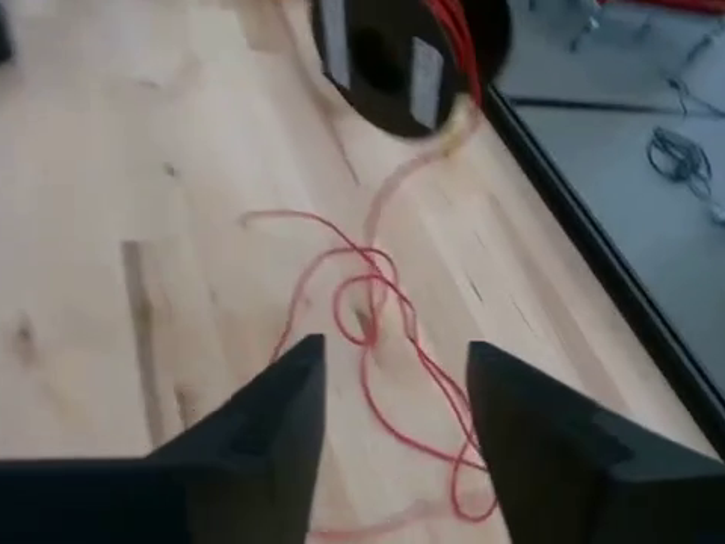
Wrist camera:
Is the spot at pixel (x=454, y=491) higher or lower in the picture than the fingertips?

Lower

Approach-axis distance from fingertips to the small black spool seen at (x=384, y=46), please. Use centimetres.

8.7 cm

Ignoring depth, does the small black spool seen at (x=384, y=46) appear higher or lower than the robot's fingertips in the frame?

Higher

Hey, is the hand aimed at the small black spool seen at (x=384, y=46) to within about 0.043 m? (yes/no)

No

